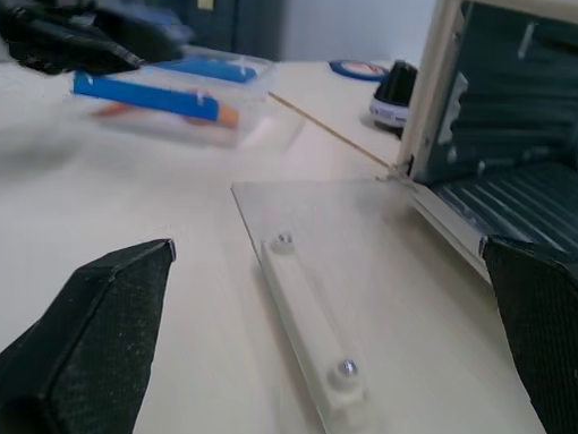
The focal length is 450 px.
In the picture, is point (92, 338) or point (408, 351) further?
point (408, 351)

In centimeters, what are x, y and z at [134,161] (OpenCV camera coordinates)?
(-14.2, -5.1, 42.1)

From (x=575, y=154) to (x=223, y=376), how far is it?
380mm

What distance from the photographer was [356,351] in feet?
0.794

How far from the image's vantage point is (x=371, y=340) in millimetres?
251

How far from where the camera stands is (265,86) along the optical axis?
569 mm

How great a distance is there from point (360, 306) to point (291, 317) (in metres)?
0.054

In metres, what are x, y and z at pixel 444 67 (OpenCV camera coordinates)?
(0.114, -0.109, 0.322)

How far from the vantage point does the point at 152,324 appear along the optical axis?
8.9 centimetres

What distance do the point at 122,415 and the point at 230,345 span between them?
0.172m

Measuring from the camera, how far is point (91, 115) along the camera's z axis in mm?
499

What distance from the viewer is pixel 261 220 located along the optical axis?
1.158 ft

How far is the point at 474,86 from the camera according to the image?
13.26 inches

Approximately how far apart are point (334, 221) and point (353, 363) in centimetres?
15.9

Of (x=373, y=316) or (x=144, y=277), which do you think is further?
(x=373, y=316)

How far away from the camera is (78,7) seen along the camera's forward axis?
31.9 cm

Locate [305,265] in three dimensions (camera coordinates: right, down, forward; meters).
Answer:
(0.011, 0.033, 0.307)

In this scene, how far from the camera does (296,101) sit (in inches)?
24.64

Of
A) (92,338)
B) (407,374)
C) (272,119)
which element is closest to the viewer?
(92,338)

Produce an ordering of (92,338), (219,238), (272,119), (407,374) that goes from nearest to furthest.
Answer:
(92,338) < (407,374) < (219,238) < (272,119)

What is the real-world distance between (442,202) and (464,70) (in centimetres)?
9.9

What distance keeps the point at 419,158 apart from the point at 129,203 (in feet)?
0.764

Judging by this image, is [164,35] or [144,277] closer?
[144,277]
